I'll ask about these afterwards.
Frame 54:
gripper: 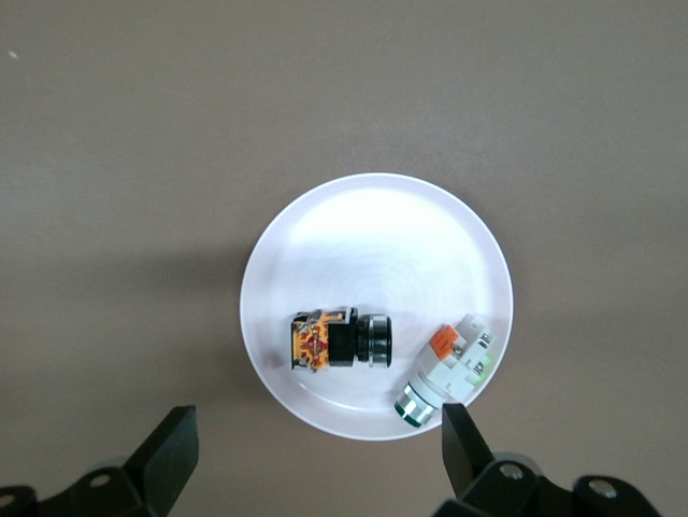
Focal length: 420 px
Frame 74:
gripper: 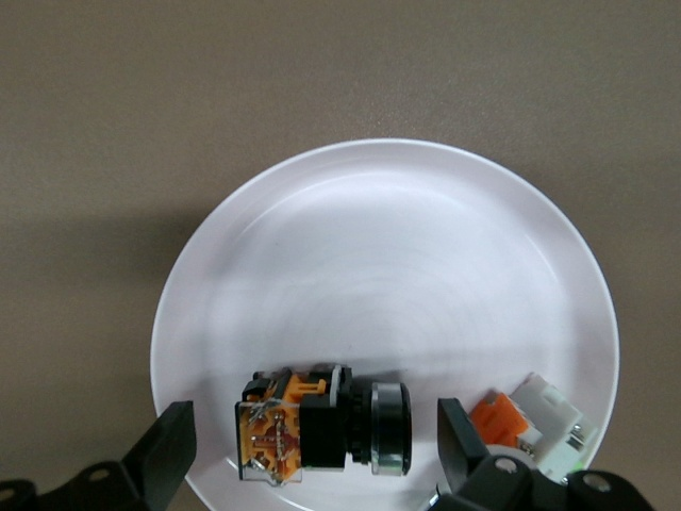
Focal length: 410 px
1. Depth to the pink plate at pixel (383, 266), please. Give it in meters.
approximately 0.172 m
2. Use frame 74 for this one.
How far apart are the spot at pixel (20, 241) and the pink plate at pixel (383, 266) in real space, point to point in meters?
approximately 0.154 m
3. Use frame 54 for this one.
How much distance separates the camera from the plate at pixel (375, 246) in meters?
approximately 0.293 m
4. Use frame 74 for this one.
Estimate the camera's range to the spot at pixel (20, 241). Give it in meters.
approximately 0.173 m
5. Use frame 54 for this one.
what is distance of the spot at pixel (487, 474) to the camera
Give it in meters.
approximately 0.104 m
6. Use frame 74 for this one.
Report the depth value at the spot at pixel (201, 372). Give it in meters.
approximately 0.175 m
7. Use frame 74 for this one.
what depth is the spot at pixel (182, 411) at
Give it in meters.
approximately 0.140 m
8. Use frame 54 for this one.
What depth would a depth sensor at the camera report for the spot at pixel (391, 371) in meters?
approximately 0.304 m
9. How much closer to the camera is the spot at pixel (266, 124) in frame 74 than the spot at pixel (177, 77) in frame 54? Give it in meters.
0.114 m
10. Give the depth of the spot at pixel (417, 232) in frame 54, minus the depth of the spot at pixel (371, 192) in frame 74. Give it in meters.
0.125 m
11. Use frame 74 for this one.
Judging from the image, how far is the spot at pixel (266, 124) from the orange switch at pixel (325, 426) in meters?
approximately 0.120 m
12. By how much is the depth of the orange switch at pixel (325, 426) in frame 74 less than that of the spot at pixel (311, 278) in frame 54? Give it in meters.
0.142 m
